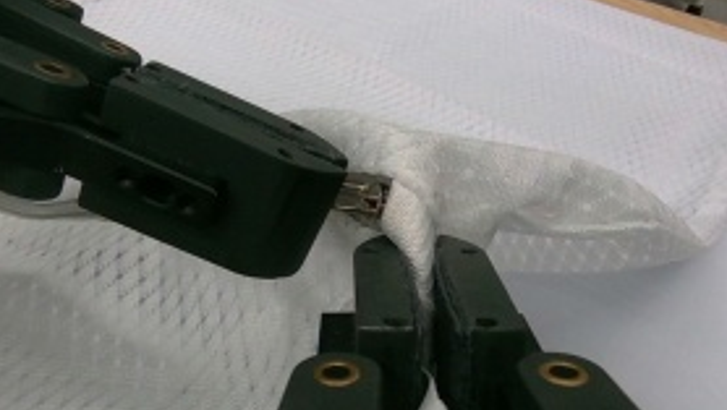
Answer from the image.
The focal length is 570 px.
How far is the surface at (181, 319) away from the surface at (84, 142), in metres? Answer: Straight-line distance, the surface at (181, 319) to the surface at (84, 142): 0.105 metres.
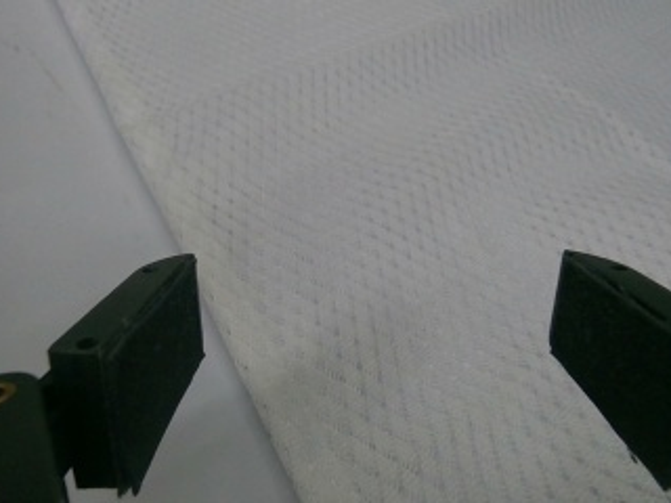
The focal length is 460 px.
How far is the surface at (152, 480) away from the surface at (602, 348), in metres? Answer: Straight-line distance, the surface at (152, 480) to the surface at (602, 348): 0.113 metres.
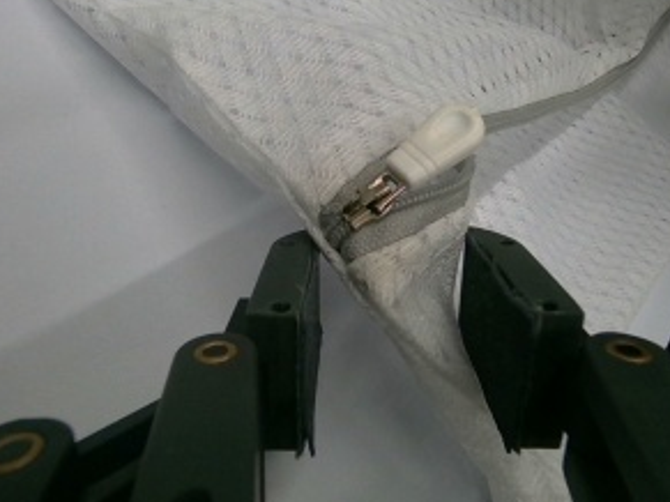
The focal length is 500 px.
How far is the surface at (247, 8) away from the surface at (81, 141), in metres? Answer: Straight-line distance, the surface at (247, 8) to the surface at (81, 141): 0.064 metres.
